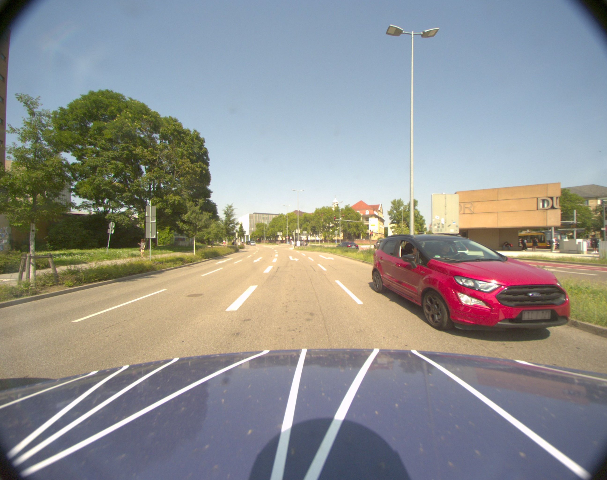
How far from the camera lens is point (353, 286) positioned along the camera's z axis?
7456 millimetres

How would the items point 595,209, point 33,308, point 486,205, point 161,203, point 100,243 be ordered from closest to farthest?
point 33,308 → point 161,203 → point 486,205 → point 100,243 → point 595,209

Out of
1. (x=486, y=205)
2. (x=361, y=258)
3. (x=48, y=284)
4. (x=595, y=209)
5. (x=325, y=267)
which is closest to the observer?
(x=48, y=284)

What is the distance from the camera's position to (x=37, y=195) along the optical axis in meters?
6.61

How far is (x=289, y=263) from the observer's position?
15884 mm

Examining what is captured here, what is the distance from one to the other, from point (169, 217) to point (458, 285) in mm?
28986

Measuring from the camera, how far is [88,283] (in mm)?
8283

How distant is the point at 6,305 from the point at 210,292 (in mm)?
5169

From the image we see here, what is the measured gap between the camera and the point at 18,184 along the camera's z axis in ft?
20.3

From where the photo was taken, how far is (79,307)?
5867 mm

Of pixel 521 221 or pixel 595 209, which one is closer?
pixel 521 221

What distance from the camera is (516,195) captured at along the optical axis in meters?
24.5

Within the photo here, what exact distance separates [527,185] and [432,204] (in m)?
25.7

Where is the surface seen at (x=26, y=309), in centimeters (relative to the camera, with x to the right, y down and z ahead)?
(-756, 182, 580)

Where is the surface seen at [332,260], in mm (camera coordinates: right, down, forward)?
(2242, 1431, 17067)

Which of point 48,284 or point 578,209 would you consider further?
point 578,209

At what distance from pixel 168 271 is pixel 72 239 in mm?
23627

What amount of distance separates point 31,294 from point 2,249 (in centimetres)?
762

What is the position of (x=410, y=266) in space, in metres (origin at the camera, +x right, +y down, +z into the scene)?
(2.14, 0.48, 4.32)

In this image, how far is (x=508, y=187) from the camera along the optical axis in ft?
81.4

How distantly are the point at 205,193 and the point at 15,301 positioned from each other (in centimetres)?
2434

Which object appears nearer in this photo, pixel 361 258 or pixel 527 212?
pixel 361 258

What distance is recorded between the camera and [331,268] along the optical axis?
12.5m
